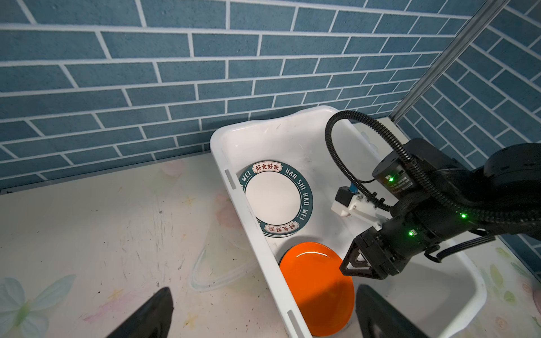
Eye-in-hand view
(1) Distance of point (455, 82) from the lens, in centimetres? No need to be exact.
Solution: 60 centimetres.
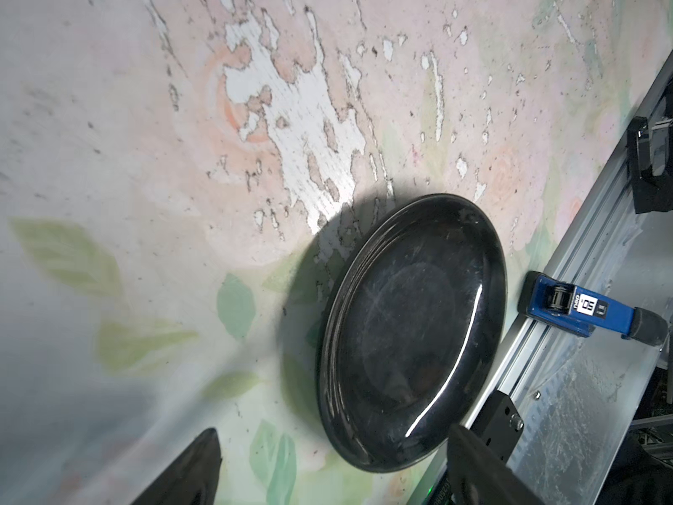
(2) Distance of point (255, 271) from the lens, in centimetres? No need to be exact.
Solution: 12 centimetres.
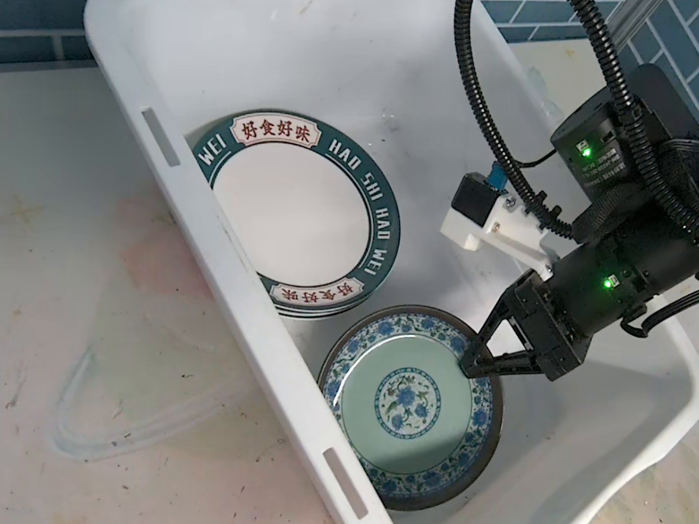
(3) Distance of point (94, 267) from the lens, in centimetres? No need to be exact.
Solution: 44 centimetres.
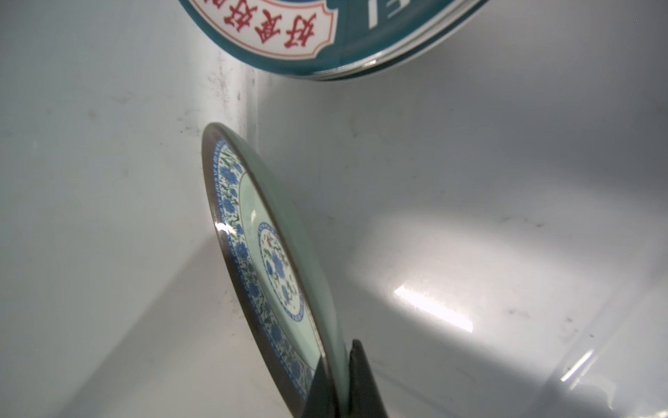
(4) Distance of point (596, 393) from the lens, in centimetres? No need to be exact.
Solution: 10 centimetres.
